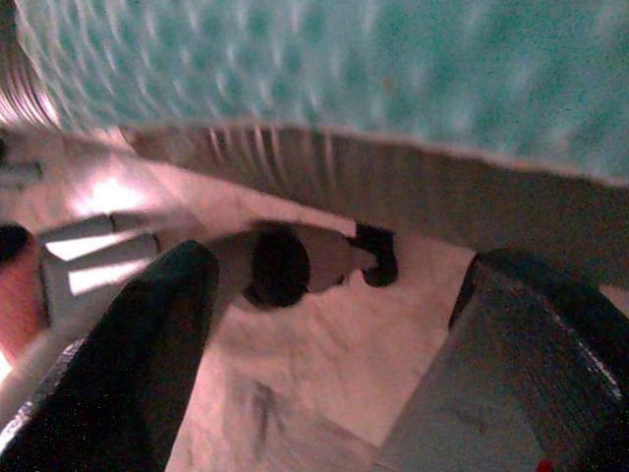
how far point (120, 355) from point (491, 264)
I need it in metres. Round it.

~0.08 m.

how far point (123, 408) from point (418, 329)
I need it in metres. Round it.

~0.74 m.

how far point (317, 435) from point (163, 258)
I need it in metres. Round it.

~0.93 m.

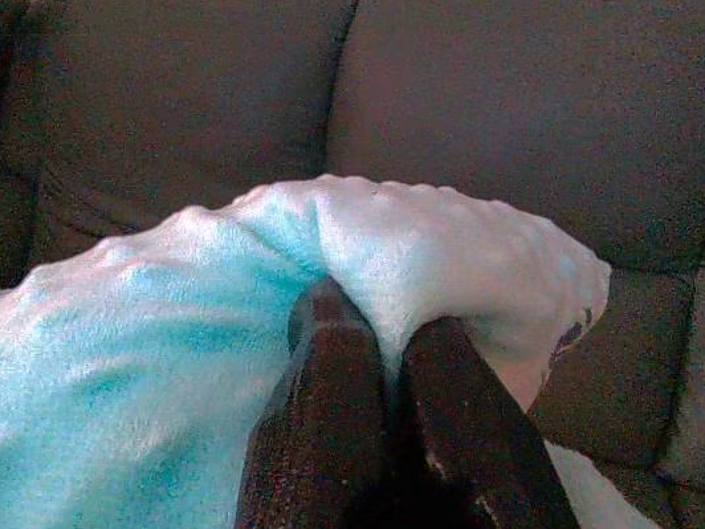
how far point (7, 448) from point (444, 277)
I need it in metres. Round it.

~0.07 m.

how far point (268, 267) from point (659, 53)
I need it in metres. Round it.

~0.62 m.

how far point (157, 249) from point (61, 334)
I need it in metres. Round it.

~0.03 m.

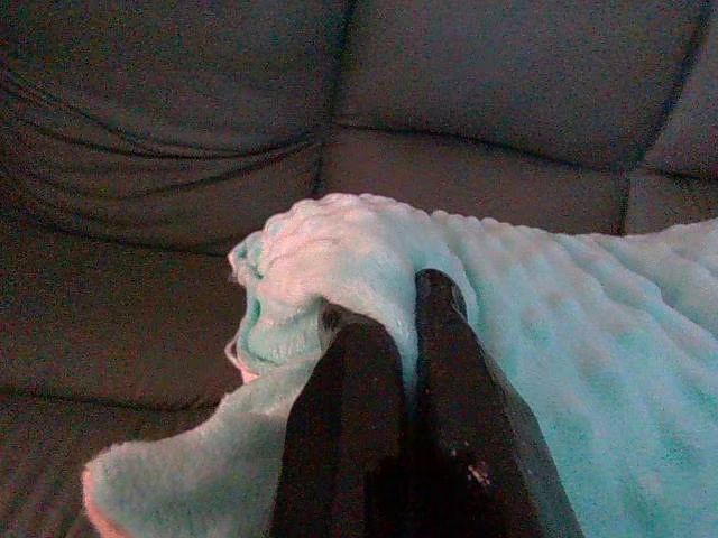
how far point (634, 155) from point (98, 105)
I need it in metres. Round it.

~0.71 m.

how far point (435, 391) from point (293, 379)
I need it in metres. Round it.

~0.03 m.

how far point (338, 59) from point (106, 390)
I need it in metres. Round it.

~0.46 m.

